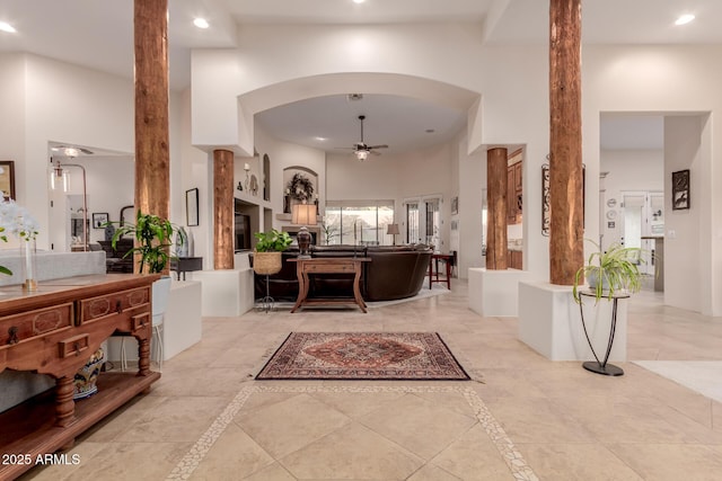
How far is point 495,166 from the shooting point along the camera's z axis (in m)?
4.61

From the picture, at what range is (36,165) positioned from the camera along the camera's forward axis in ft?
15.7

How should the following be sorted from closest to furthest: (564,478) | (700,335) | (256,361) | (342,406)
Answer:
(564,478) < (342,406) < (256,361) < (700,335)

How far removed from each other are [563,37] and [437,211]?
6.50 m

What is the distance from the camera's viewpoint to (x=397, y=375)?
2537 mm

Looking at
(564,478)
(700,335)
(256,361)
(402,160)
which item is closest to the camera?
(564,478)

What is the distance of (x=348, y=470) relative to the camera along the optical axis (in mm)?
1499

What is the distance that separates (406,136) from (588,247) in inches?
208

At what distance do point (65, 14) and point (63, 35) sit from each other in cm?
54

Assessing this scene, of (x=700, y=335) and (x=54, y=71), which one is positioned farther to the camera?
(x=54, y=71)

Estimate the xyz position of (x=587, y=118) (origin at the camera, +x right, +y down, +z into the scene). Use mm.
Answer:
(2803, -1510, 4348)

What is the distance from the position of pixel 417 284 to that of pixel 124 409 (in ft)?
14.9

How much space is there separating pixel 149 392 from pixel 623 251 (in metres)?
3.42

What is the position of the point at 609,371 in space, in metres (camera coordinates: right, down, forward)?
(1.82, 0.96, 2.56)

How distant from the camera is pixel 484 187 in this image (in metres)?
7.90

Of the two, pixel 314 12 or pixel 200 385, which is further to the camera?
pixel 314 12

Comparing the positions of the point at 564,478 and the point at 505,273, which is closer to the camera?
the point at 564,478

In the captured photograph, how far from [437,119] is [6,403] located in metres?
7.47

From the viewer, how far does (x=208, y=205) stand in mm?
4672

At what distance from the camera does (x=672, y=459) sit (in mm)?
1569

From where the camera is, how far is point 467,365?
272cm

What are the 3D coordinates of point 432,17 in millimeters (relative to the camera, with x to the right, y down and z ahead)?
(860, -2681, 4211)

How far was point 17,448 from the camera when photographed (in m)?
1.42
